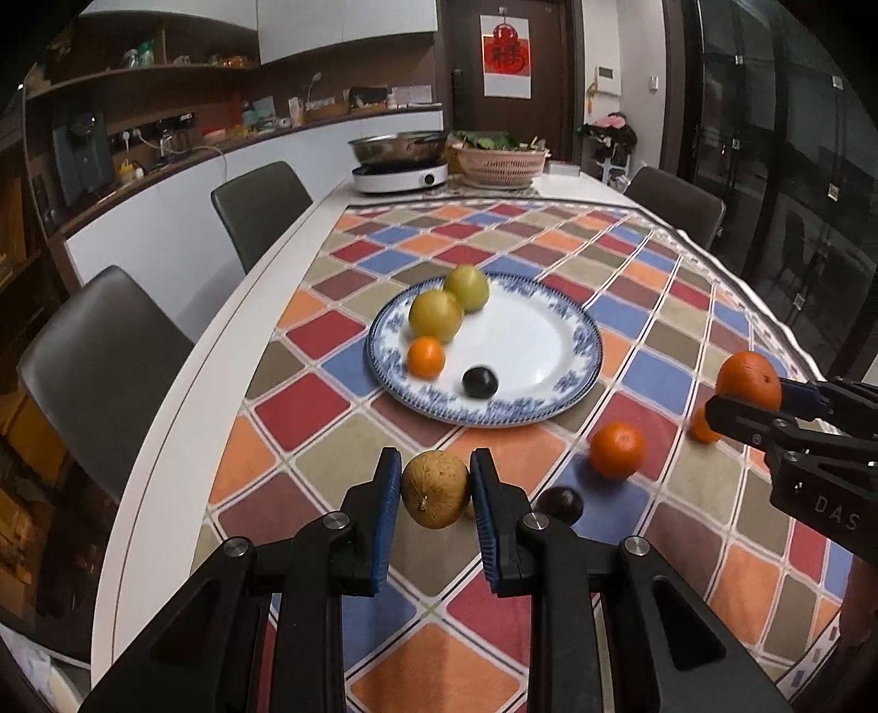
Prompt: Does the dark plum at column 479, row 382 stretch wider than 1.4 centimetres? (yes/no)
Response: Yes.

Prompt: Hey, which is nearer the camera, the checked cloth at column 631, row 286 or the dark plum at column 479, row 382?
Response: The dark plum is nearer the lens.

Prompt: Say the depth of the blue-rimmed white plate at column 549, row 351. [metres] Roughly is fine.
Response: 0.30 metres or so.

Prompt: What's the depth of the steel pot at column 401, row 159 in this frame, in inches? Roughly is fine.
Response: I'd say 27 inches.

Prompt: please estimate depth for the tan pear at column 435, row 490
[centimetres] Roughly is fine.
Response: Looks like 11 centimetres.

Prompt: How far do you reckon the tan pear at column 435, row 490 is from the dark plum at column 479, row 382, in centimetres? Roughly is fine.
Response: Estimated: 15 centimetres.

